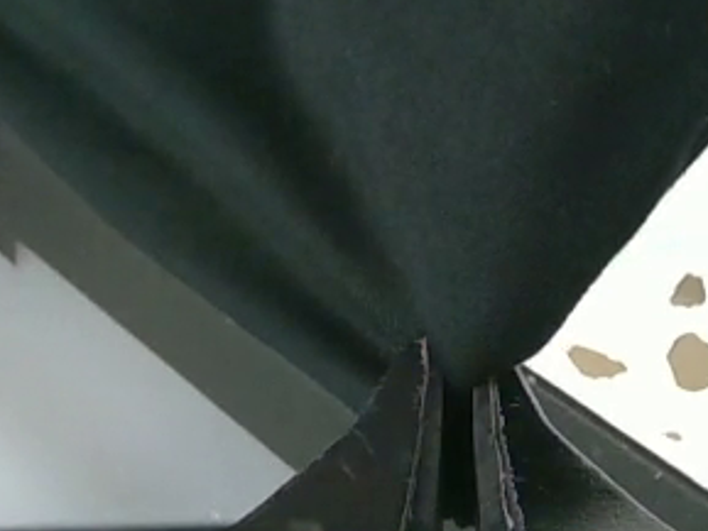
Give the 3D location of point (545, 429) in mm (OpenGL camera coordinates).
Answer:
(21, -18, -102)

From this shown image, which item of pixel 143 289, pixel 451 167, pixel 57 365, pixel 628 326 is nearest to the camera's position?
pixel 451 167

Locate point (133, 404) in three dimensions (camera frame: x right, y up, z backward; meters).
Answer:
(-0.100, -0.064, -0.460)

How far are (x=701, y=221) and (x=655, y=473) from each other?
0.270 feet

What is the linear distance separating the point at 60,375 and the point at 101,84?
1.075 ft

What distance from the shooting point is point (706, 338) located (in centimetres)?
24.4

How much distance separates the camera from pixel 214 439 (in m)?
0.422

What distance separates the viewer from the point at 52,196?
0.427 metres

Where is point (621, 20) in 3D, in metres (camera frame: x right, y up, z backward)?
(0.050, 0.045, -0.173)

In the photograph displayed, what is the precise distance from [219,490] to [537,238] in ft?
1.042

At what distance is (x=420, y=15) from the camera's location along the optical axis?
0.608 ft

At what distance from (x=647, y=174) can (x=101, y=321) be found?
32.2cm

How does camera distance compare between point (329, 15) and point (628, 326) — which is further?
point (628, 326)

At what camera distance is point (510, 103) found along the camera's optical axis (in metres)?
0.172

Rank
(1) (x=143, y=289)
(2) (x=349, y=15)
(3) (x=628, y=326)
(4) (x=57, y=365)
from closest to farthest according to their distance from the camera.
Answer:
(2) (x=349, y=15) < (3) (x=628, y=326) < (1) (x=143, y=289) < (4) (x=57, y=365)

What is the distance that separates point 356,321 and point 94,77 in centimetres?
7.8

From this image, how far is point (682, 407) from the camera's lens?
257 mm

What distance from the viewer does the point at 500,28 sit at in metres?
0.180

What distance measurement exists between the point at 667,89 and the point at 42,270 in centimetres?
35.3

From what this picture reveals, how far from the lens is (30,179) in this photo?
0.434 m

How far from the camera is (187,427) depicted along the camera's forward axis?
0.433m

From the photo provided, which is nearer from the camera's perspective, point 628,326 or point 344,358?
point 344,358
